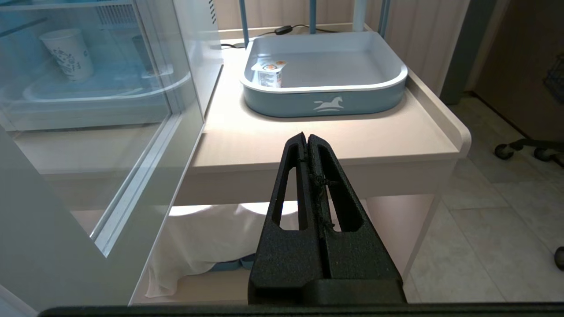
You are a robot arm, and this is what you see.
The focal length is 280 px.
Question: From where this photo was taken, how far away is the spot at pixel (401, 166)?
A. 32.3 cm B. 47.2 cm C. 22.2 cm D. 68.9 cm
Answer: B

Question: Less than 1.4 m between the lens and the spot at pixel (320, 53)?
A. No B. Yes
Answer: B

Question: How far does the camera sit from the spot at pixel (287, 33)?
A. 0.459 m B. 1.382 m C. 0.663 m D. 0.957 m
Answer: D

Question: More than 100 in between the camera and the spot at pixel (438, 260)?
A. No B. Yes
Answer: A

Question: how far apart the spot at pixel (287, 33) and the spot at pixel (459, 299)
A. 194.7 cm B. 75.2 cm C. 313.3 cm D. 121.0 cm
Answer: D

